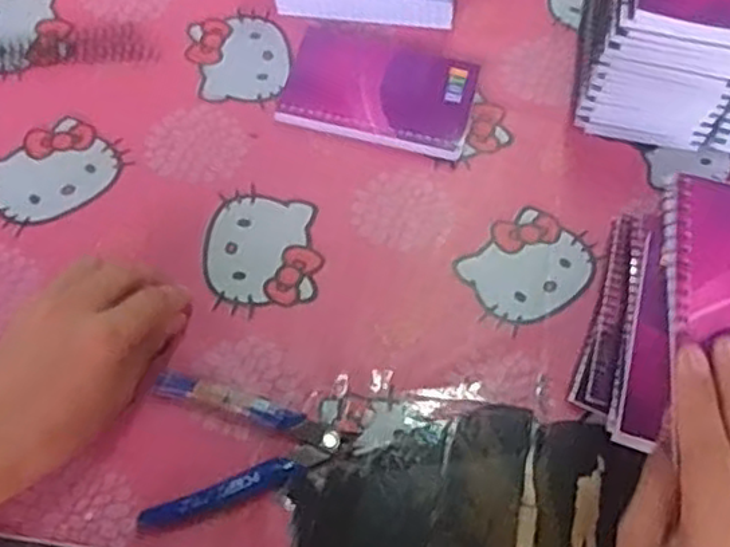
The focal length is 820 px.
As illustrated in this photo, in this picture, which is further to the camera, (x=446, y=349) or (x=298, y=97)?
(x=298, y=97)

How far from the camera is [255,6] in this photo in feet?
2.049

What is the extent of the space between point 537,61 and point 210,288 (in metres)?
0.296

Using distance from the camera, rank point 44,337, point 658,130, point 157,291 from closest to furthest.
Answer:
point 44,337 → point 157,291 → point 658,130

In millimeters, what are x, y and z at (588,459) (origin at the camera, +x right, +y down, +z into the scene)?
(131, 109, 471)

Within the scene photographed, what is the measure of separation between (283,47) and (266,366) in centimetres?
25.2

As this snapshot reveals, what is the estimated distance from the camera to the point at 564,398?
1.592 feet

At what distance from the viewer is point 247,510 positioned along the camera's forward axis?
0.458 meters

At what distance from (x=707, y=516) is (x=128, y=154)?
424mm

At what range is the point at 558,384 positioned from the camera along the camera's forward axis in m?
0.488

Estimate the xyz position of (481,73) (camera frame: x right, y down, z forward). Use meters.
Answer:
(0.086, -0.148, 0.601)

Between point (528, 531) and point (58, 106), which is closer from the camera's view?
point (528, 531)

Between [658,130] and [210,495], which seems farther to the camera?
[658,130]

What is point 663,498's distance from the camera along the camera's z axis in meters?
0.335

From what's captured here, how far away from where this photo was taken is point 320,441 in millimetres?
466

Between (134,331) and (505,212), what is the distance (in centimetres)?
25.0

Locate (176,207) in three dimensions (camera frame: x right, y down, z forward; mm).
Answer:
(-124, -44, 544)

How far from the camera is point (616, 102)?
53.8 centimetres

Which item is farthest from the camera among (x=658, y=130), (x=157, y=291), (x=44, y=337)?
(x=658, y=130)

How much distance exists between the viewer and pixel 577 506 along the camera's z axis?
460mm

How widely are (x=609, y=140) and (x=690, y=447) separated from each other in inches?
11.87

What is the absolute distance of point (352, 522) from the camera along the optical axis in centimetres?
45.5

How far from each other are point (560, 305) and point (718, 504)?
0.218 meters
